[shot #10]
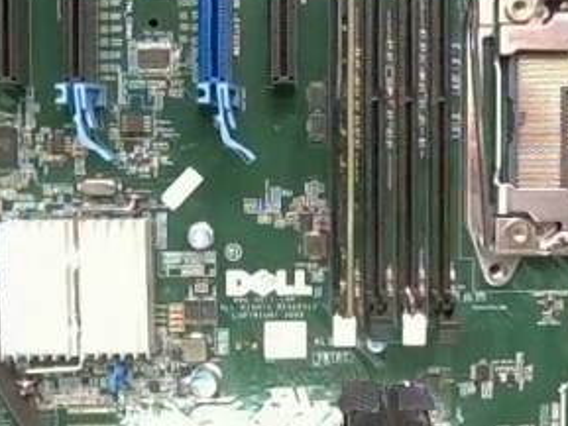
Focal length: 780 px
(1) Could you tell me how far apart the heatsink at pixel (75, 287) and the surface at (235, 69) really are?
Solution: 8.1 cm.
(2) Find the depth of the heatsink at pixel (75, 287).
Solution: 23.6 cm.
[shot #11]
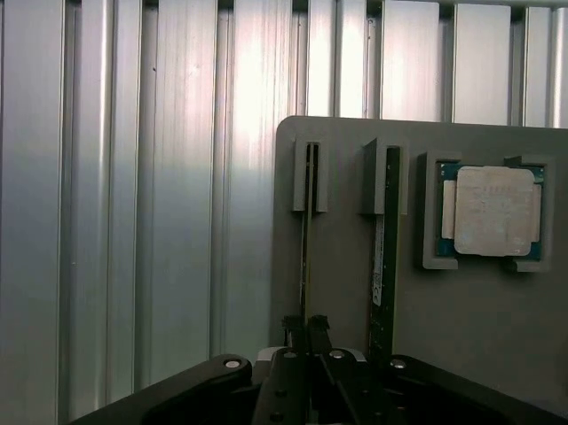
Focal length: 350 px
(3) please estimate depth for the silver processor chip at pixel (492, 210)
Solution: 16.7 cm.
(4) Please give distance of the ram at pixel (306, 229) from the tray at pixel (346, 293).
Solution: 4.2 cm.
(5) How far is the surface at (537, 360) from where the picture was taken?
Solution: 18.1 cm.
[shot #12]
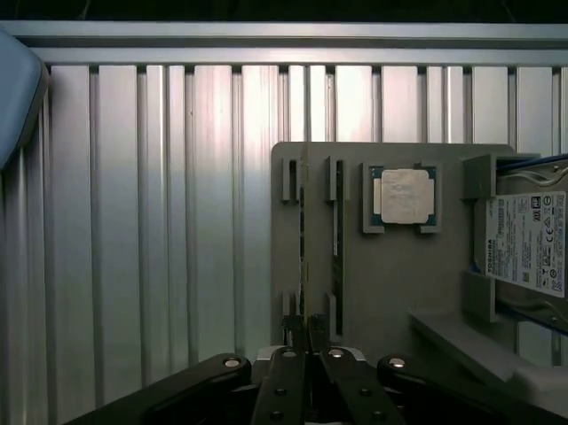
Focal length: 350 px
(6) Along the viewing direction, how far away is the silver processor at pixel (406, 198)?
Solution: 27.7 cm.
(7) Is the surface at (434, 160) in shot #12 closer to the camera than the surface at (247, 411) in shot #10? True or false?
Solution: False.
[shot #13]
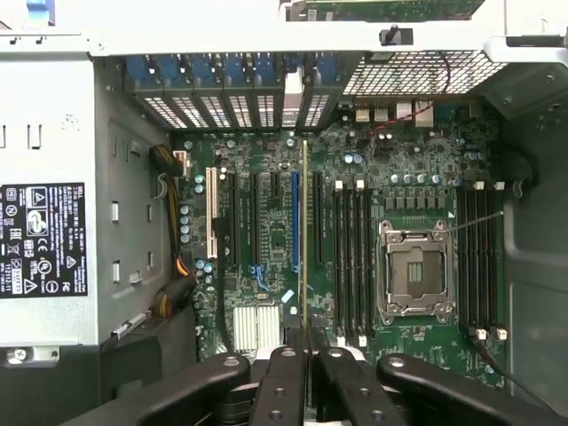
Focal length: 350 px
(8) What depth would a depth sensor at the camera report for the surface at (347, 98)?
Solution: 31.5 cm.
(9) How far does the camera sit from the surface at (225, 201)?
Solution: 34.3 cm.
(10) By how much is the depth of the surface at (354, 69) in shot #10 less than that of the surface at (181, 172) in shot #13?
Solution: 6.2 cm.
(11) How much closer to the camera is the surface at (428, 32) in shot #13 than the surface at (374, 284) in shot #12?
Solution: 9.2 cm.
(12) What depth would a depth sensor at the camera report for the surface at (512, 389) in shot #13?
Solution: 34.1 cm.
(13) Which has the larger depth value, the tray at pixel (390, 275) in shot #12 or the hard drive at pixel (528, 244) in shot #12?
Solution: The tray.
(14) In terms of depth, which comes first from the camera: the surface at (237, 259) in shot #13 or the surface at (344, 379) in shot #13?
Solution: The surface at (344, 379) in shot #13.
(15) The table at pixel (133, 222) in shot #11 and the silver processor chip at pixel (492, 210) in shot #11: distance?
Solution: 18.0 cm.
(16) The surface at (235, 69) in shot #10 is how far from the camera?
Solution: 23.9 cm.
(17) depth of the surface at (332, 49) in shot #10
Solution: 23.7 cm.
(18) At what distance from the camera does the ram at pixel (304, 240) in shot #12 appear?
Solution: 28.8 cm.
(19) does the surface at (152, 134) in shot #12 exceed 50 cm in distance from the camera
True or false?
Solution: False.
